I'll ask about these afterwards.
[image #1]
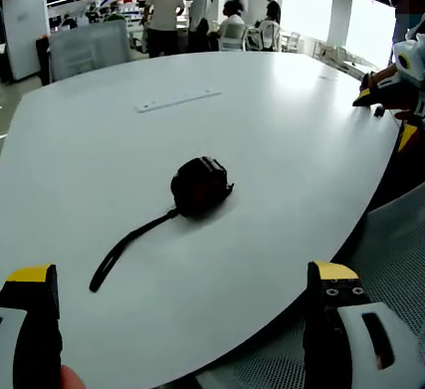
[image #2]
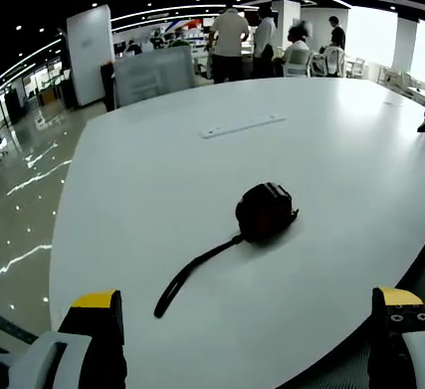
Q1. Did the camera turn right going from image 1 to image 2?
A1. no

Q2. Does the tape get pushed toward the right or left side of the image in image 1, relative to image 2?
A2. left

